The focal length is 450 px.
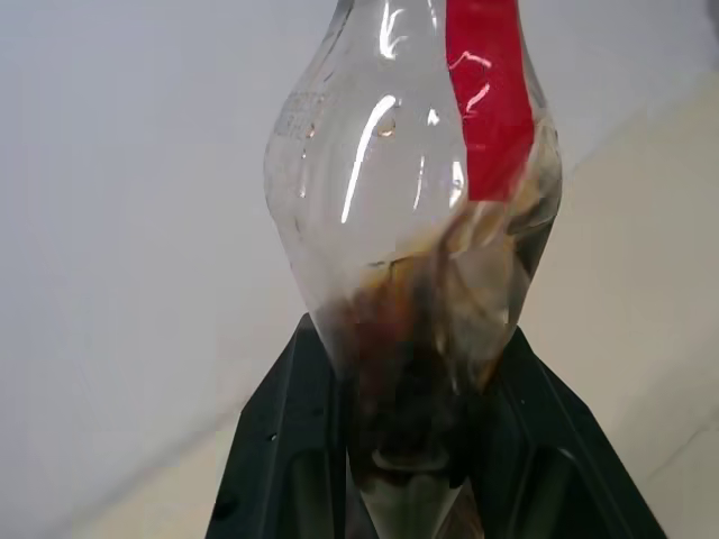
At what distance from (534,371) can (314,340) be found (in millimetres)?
36

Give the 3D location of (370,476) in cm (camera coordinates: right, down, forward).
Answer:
(0.2, 3.3, 7.0)

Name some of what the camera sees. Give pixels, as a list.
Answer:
- drink (404, 338)
- bottle (417, 226)
- red label strip (488, 101)

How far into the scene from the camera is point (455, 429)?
0.069 m

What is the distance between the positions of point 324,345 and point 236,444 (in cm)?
2.0

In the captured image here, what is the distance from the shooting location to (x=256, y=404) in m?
0.066

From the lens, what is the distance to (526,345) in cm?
7.6

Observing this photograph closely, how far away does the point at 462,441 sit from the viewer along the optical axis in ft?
0.231

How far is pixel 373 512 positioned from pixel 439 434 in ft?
0.062

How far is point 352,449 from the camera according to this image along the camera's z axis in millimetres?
69

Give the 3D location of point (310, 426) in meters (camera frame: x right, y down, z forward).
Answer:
(-0.006, 0.021, 0.060)

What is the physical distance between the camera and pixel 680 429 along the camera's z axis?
260 millimetres

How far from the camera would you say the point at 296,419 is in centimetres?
6.1

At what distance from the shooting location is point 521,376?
68 millimetres
